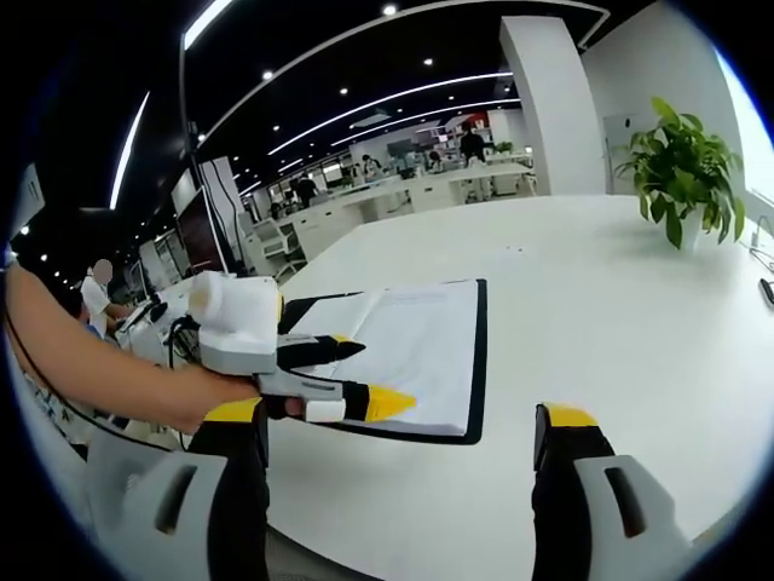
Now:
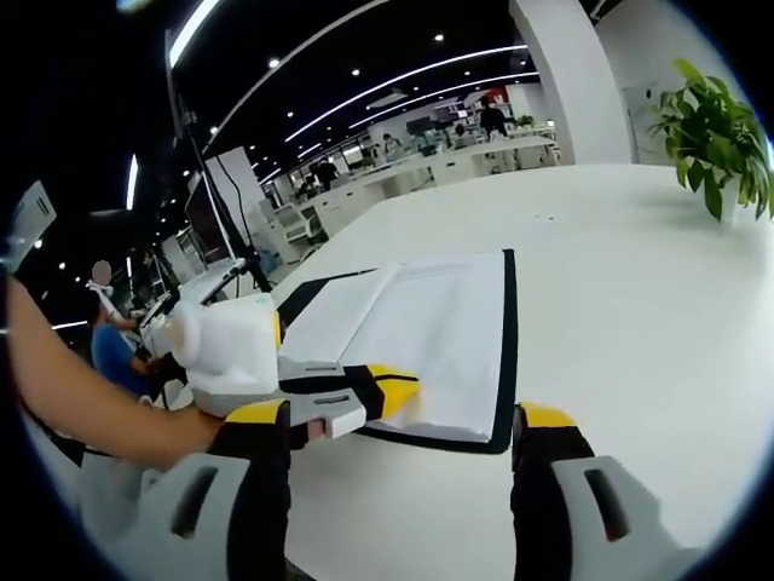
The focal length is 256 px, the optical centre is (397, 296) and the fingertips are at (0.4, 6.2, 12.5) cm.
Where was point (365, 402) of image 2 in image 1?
[348, 398]
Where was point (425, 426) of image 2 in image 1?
[408, 425]
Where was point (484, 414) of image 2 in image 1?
[460, 414]
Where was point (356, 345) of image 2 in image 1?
[347, 362]
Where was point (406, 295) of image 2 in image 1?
[391, 318]
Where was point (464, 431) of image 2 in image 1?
[442, 427]
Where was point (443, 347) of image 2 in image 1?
[422, 363]
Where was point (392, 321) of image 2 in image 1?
[379, 340]
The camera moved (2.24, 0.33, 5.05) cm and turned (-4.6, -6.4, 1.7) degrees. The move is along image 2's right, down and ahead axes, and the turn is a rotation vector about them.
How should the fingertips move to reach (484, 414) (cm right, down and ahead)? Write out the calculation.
Same point in image 1: (460, 414)
Lens distortion: large, but it mostly cancels out here
Without the rotation = (460, 414) rotated by (4.6, 6.4, -1.7) degrees = (492, 391)
Parallax in y = 391 - 414 = -23 px
Pixels from centre = 391 - 296 = 95 px
Depth = (focal length * move down - pixels from centre * move ahead) / parallax = (256 * 0.33 - 95 * 5.05) / (-23) = (84.48 - 479.75) / (-23) = -395.27 / (-23) = 17.2 cm
Right of the camera ~ 6.6 cm
Down from the camera ~ 9.0 cm
From the fingertips = (right, down, depth) - fingertips = (6.6, 9.0, 17.2) - (0.4, 6.2, 12.5) = (6.2, 2.8, 4.7) cm
If I closed now, would that point be between the fingertips? no
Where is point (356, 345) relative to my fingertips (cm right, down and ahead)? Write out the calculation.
Same point in image 1: (347, 362)
Lens distortion: small
Without the rotation = (347, 362) rotated by (4.6, 6.4, -1.7) degrees = (378, 341)
Parallax in x = 378 - 356 = 22 px
Pixels from centre = 378 - 397 = -19 px
Depth = (focal length * move right - pixels from centre * move ahead) / parallax = (256 * 2.24 - (-19) * 5.05) / 22 = (573.44 - (-95.95)) / 22 = 669.39 / 22 = 30.4 cm
Right of the camera ~ -5.0 cm
Down from the camera ~ 6.0 cm
From the fingertips = (right, down, depth) - fingertips = (-5.0, 6.0, 30.4) - (0.4, 6.2, 12.5) = (-5.4, -0.2, 17.9) cm
If I closed now, would that point be between the fingertips? no
